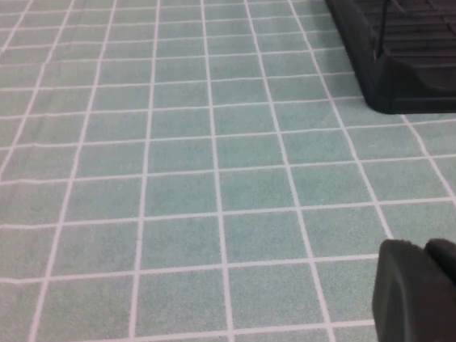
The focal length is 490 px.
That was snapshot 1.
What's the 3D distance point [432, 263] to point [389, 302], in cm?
About 1.5 cm, straight-line.
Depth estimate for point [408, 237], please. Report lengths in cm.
Approximately 28.4 cm.
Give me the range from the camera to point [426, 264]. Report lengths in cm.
I'd say 9.0 cm.
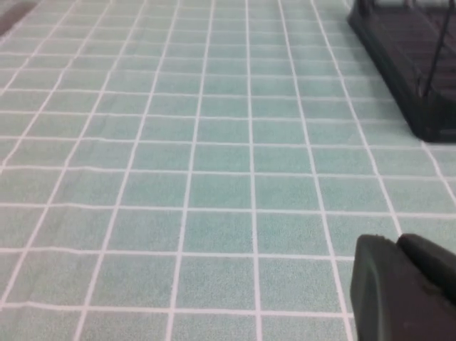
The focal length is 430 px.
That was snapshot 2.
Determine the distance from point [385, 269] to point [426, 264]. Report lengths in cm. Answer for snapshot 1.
They're about 1.9 cm apart.
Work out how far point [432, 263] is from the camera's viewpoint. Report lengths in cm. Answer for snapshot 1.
I'd say 9.2 cm.
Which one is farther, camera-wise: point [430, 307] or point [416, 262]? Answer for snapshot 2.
Point [416, 262], it's more distant.
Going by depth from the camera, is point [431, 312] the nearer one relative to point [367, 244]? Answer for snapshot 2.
yes
